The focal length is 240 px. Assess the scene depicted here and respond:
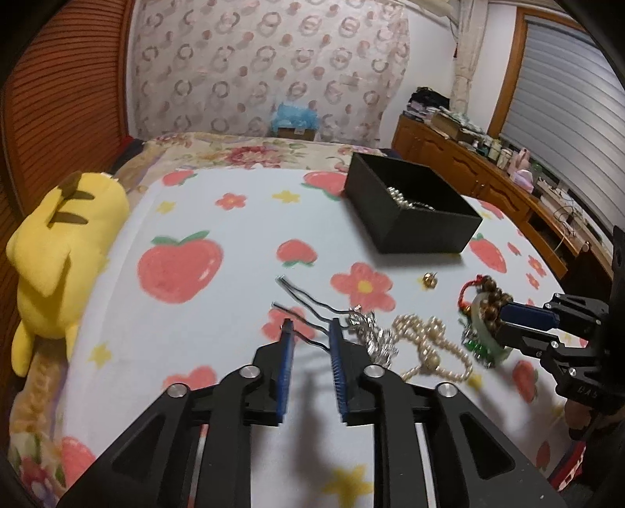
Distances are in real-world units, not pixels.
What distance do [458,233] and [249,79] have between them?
197.9cm

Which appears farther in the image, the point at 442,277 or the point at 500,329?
the point at 442,277

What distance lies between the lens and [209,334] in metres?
0.148

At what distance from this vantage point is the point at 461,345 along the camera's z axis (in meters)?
0.173

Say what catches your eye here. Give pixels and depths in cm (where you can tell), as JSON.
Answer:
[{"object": "black box", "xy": [410, 206]}, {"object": "pearl necklace", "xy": [429, 344]}, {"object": "yellow plush toy", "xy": [63, 242]}, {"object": "silver hair comb", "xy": [312, 312], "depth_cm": 17.6}, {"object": "small gold earring", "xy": [428, 279], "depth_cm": 21.5}]

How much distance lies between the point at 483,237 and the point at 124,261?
0.469 metres

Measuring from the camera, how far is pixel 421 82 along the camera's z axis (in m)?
1.591

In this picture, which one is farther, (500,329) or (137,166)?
(137,166)

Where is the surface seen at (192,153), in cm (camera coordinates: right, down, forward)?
(-56.5, -53.1, 94.6)

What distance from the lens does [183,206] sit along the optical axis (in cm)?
23.9

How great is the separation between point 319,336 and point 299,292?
0.040 meters

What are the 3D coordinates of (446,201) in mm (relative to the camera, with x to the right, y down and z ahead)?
(181, -87, 280)

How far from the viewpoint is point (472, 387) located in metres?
0.145

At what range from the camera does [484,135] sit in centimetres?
129.5

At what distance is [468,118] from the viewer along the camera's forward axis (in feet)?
4.474

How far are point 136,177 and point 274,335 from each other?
879mm

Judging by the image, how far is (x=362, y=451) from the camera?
4.35 inches

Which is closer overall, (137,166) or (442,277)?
(442,277)
